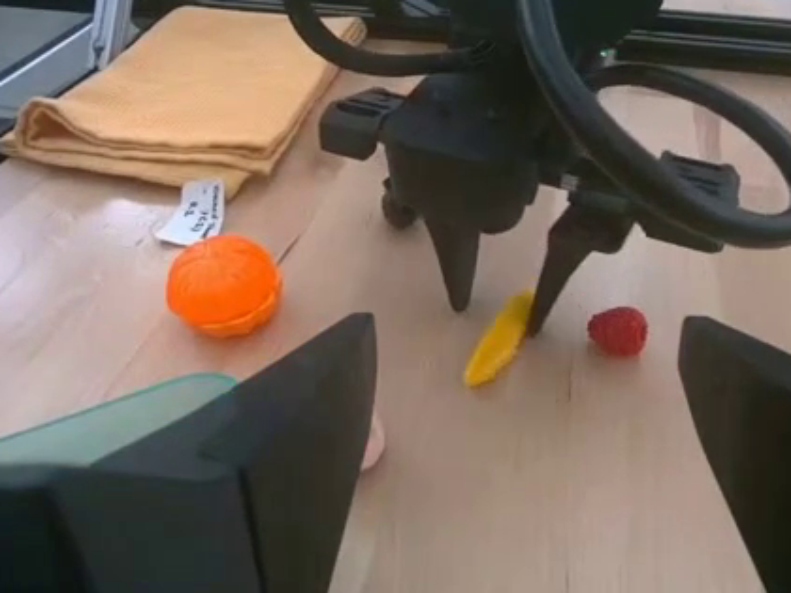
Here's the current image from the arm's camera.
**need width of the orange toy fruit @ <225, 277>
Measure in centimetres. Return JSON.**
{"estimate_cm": 5.2}

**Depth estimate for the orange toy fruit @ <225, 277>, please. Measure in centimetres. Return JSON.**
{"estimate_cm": 28.7}

